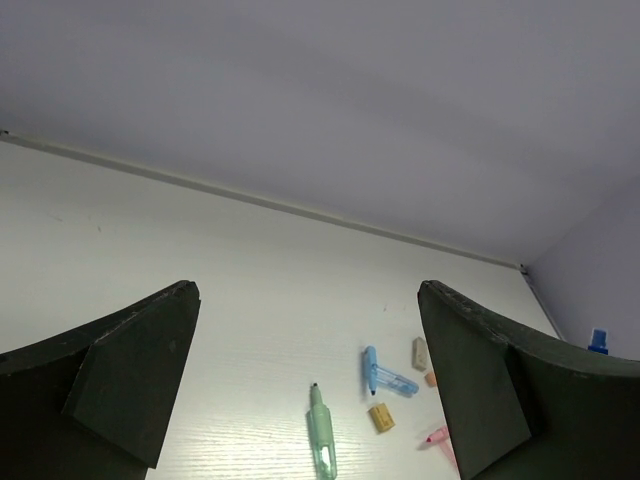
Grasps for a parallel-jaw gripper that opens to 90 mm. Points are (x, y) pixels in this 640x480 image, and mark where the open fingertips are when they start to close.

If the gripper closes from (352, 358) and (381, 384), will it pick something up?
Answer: Yes

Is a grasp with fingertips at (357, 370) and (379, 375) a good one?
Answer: Yes

